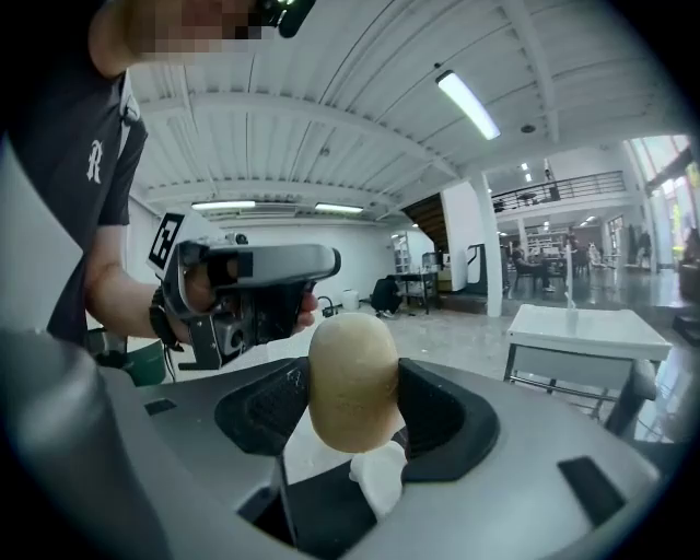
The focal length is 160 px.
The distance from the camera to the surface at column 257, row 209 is 3.11 meters.
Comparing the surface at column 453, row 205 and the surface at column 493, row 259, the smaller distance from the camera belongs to the surface at column 493, row 259.
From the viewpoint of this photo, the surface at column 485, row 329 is 2.06 meters away.
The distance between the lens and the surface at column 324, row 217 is 4.37 meters.
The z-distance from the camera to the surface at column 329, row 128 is 1.60 meters.
